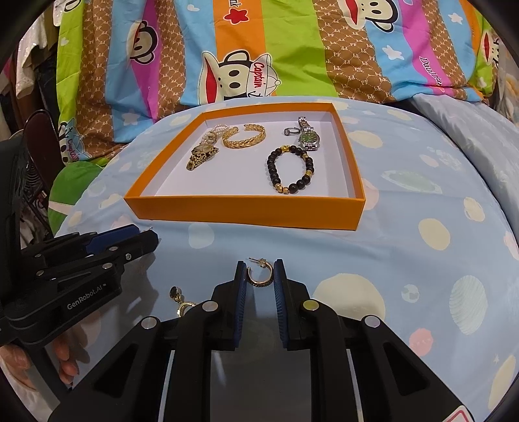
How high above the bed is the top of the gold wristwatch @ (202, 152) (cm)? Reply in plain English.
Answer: The top of the gold wristwatch @ (202, 152) is 1.6 centimetres above the bed.
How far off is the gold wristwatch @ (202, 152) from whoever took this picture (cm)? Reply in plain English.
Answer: Judging by eye, the gold wristwatch @ (202, 152) is 22.6 centimetres from the camera.
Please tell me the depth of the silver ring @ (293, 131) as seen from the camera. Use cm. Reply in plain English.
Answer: The range from the camera to the silver ring @ (293, 131) is 25.3 centimetres.
